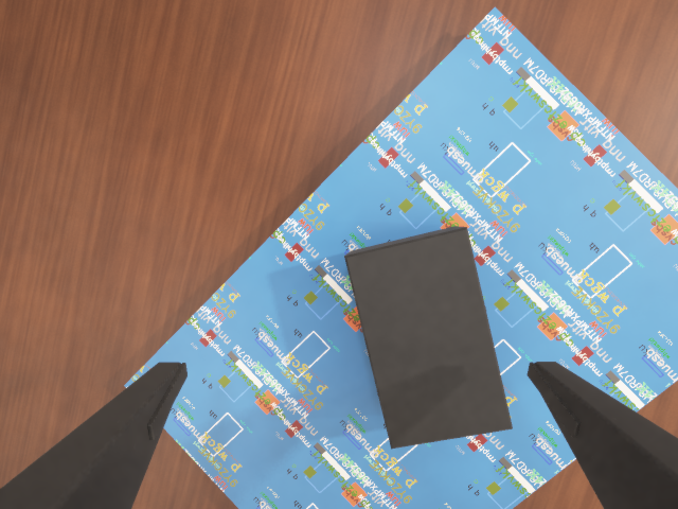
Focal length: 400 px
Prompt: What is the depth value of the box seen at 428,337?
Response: 5.7 inches.

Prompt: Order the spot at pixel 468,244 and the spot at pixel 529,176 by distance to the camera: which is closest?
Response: The spot at pixel 468,244.

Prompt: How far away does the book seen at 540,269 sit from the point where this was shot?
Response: 6.5 inches.

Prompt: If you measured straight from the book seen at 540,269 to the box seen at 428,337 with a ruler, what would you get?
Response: 2.3 inches.

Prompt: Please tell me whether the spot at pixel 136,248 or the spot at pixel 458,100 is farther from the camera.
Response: The spot at pixel 136,248.

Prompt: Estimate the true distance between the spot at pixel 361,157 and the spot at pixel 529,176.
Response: 2.7 inches.

